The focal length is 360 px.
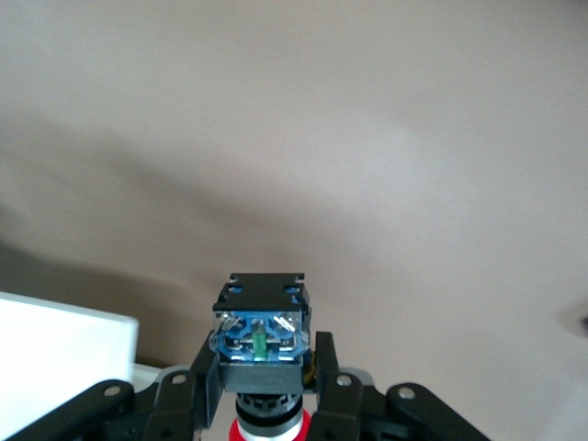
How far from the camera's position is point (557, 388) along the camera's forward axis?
37.5cm

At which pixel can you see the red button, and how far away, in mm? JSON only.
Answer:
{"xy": [262, 332], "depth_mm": 133}

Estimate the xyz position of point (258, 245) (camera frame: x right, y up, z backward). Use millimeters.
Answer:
(-40, -25, -380)

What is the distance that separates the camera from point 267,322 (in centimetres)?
13.2

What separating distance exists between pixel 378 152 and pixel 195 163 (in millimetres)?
190

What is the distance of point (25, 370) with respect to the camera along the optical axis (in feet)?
0.885

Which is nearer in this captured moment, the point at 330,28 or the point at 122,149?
the point at 330,28

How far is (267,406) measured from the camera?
0.467 feet

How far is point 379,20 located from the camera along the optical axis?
34.6 centimetres

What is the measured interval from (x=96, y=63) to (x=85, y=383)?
31.0 centimetres

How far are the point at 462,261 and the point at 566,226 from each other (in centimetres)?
10.8

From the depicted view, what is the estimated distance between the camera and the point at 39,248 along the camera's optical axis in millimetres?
396

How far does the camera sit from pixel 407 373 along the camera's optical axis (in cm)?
38.5

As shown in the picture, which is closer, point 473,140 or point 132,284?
point 473,140

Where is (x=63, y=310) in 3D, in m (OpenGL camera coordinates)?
(-0.171, -0.065, -0.260)

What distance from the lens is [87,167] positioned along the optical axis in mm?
382

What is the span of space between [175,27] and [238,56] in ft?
0.233

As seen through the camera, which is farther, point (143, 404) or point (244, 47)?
point (244, 47)
